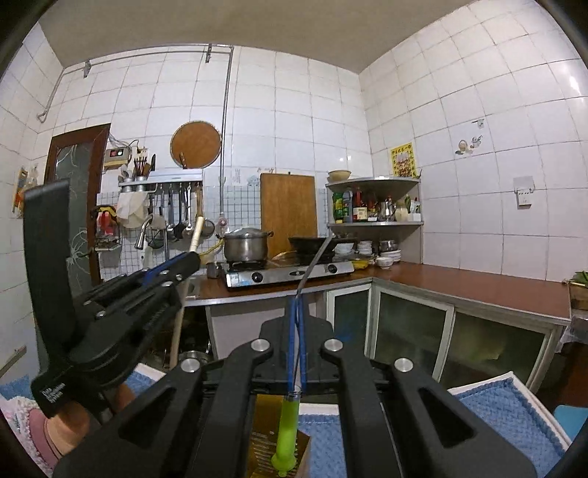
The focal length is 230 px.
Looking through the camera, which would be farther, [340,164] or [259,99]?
[340,164]

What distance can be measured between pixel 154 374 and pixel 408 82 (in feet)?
7.498

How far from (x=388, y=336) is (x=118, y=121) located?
91.51 inches

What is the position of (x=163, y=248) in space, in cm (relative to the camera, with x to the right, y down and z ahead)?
(-85.3, 4.0, 130.0)

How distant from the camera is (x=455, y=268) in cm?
123.8

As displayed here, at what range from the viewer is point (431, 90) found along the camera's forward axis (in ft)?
3.912

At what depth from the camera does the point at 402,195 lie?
1597 mm

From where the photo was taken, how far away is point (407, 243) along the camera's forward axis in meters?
1.638

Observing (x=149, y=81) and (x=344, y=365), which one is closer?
(x=344, y=365)

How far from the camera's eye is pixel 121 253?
1.196 metres

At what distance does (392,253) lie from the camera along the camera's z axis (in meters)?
1.611

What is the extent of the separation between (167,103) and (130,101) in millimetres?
330

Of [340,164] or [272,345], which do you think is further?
[340,164]

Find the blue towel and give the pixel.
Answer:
[507,408]

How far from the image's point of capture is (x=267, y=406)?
6.14 inches

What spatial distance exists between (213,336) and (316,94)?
1.998 metres

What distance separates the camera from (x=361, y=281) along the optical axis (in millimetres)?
1215

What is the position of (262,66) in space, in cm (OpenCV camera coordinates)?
(-27.4, -151.1, 150.4)
